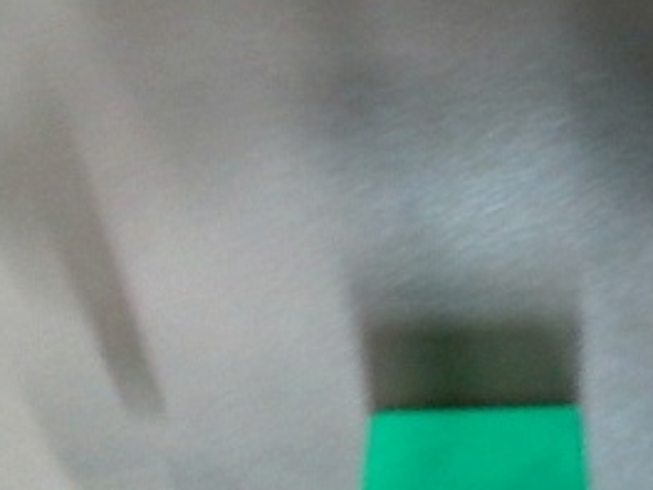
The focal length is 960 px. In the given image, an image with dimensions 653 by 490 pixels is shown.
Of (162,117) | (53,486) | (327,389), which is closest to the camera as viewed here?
(162,117)

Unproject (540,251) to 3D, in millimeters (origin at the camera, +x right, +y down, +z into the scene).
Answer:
(33, 1, 144)

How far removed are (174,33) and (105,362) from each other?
0.208 ft

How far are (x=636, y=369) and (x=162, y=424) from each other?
0.273 ft

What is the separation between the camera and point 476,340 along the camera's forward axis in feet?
0.512

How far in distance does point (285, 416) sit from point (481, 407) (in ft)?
0.112

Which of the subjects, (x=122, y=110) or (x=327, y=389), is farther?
(x=327, y=389)

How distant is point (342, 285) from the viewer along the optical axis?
6.04 inches

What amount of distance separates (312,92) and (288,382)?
55 mm

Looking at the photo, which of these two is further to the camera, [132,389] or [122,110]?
[132,389]

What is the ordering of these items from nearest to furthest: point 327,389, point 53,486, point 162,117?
1. point 162,117
2. point 327,389
3. point 53,486

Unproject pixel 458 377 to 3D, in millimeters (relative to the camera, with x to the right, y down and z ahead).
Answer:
(22, 22, 161)

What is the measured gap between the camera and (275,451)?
0.583ft

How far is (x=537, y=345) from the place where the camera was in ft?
0.509

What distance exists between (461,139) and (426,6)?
21mm

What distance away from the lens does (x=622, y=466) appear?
16.8 cm

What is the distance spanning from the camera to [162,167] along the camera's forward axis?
14.5cm

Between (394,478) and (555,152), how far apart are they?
0.056 metres

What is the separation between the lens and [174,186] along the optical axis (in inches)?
5.79

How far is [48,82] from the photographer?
0.458 feet

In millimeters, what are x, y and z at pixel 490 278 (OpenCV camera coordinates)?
(26, 5, 149)

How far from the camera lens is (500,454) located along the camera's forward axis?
150mm
